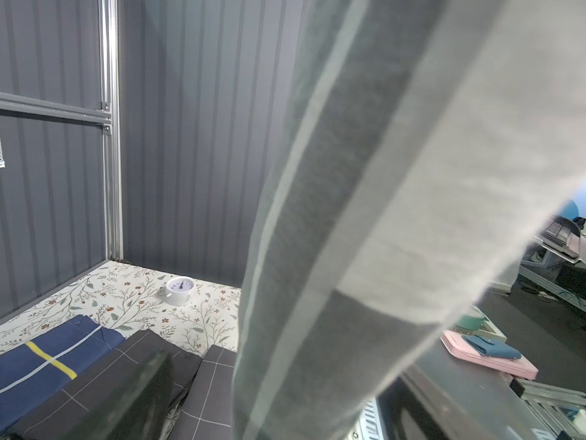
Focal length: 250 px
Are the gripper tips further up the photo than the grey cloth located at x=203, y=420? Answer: yes
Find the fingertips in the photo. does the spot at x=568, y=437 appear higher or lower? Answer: lower
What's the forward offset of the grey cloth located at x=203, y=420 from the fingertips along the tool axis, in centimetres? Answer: 16.4
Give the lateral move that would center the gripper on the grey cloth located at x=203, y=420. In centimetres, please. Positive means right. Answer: -11.2
